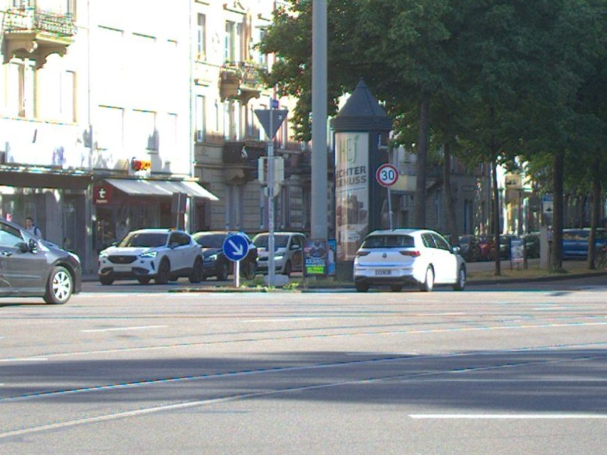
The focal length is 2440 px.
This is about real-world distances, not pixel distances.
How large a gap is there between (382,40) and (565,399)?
50118 mm

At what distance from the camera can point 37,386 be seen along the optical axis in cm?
1957

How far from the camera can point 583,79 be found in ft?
247

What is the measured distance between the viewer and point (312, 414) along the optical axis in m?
17.1

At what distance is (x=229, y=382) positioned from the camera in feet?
64.9

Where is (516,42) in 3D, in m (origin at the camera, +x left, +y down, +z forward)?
(-5.97, -5.16, 68.24)

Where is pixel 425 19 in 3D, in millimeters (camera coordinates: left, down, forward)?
(-3324, -5601, 66113)

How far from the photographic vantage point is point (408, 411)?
17464 mm

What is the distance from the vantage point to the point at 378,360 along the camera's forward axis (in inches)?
905

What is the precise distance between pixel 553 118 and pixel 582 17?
9.43 metres

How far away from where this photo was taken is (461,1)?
217 feet

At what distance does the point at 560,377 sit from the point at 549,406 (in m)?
2.86

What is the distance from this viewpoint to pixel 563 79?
69.4m

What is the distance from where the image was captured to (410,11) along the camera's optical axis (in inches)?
2672

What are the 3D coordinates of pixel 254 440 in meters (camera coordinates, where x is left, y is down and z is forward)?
(0.31, 1.32, 15.25)
